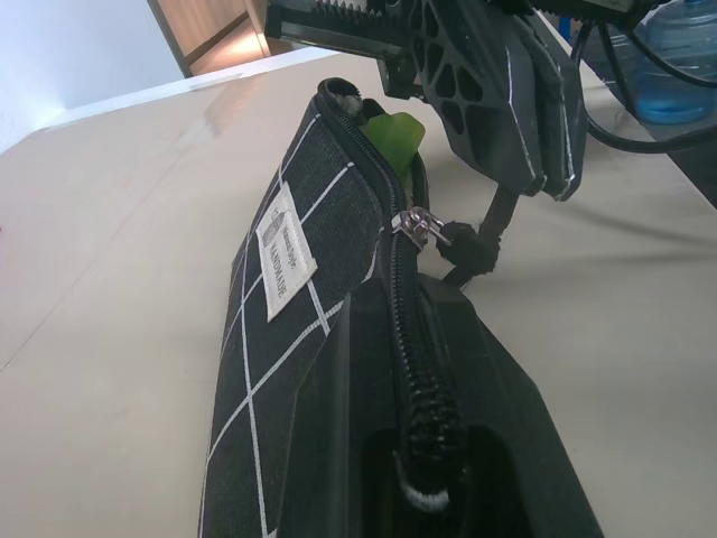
Prompt: Compared to the spot at <570, 485>, how much farther from the lens is the spot at <464, 100>? In mm, please.
Response: 49 mm more distance.

